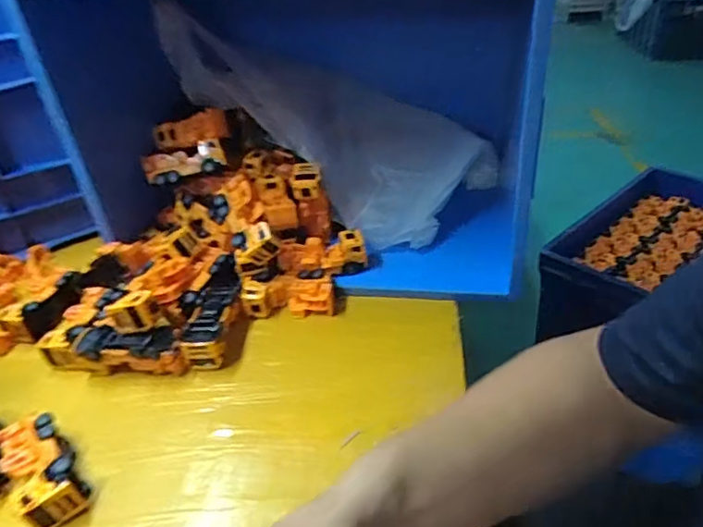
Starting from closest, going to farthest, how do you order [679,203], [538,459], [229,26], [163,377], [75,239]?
[538,459] → [163,377] → [229,26] → [75,239] → [679,203]

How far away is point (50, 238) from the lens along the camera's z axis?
80.5 cm

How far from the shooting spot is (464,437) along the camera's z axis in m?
0.305

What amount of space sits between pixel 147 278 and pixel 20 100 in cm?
32.1

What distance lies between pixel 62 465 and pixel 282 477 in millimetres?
173

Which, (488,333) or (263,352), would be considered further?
(488,333)

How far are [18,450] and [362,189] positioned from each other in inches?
17.68

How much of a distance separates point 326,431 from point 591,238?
2.568 feet

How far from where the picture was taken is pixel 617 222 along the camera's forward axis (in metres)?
1.091

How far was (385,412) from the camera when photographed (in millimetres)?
516

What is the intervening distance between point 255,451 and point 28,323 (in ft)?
1.099

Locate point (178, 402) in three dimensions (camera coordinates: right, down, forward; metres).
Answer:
(-0.167, 0.136, 0.544)

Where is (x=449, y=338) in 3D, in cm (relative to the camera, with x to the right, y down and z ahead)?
(11.0, 8.4, 59.2)

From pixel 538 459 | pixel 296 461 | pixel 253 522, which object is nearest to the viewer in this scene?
pixel 538 459

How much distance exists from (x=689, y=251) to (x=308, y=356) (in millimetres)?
838

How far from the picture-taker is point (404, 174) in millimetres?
722

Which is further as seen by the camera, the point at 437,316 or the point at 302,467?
the point at 437,316

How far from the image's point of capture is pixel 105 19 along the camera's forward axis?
0.699 metres

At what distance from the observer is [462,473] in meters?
0.302

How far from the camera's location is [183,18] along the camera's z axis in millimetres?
691

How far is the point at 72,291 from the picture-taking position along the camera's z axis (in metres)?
0.679

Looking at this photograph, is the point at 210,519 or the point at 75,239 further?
the point at 75,239

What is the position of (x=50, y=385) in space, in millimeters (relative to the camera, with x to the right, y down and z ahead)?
(-307, 125, 585)
